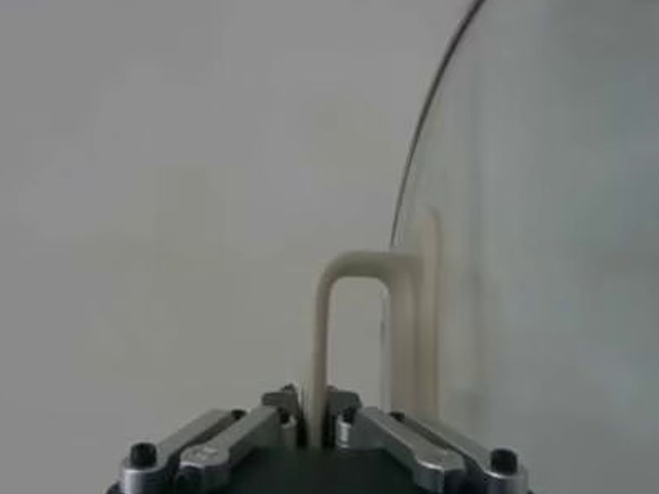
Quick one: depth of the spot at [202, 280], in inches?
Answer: It's about 21.3in away.
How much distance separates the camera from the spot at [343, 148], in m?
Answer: About 0.539m.
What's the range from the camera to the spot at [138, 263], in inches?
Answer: It's roughly 21.2in from the lens.
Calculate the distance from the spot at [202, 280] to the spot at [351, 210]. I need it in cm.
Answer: It comes to 16.4cm.
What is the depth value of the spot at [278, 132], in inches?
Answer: The camera is 21.2in from the spot at [278, 132].
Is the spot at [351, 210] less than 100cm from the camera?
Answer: Yep
